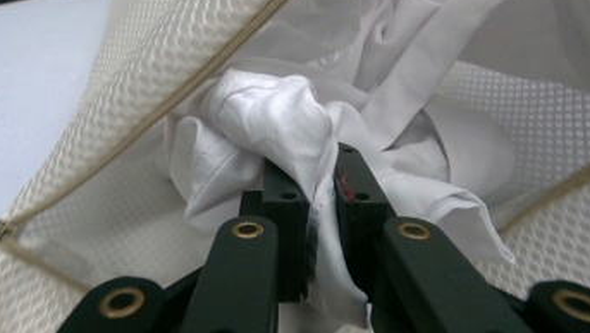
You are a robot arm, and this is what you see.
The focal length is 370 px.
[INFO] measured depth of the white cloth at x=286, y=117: 93 mm
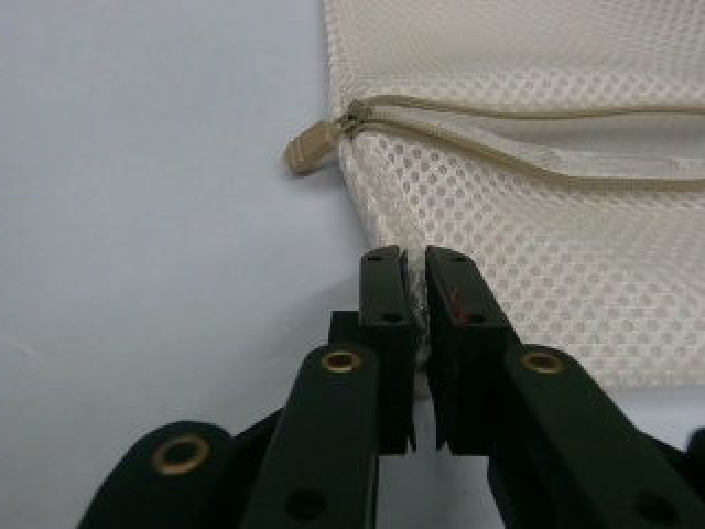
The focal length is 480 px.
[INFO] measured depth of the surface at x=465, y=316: 76 mm
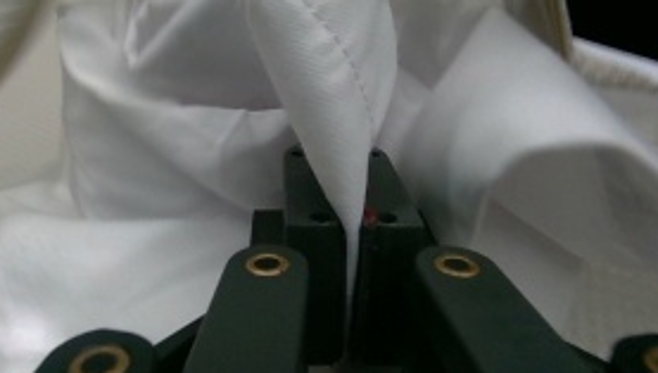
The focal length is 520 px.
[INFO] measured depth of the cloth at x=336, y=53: 87 mm
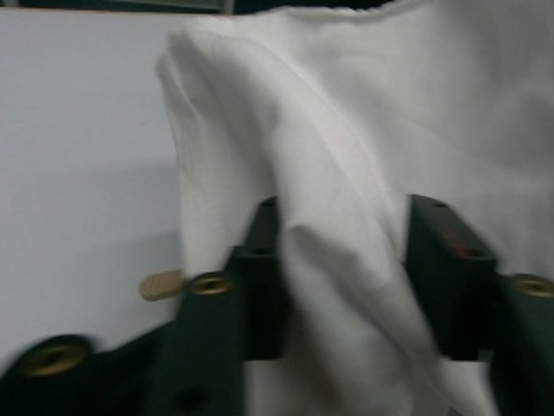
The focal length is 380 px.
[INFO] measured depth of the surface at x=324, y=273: 85 mm
